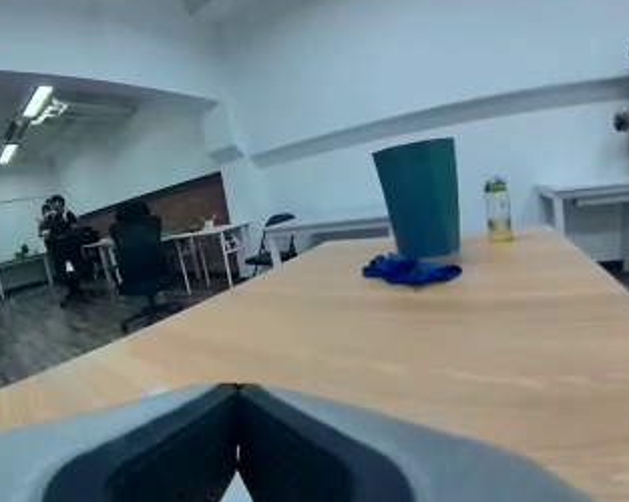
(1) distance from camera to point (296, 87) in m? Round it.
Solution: 2.8 m
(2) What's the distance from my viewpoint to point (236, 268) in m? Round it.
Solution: 3.5 m
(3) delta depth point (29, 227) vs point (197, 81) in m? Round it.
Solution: 1.8 m
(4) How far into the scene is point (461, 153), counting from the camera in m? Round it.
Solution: 2.5 m
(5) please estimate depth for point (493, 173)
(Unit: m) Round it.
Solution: 2.4 m
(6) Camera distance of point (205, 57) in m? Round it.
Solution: 2.7 m
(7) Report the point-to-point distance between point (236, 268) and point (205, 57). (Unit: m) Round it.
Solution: 2.4 m
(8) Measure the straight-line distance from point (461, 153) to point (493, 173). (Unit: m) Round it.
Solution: 0.3 m
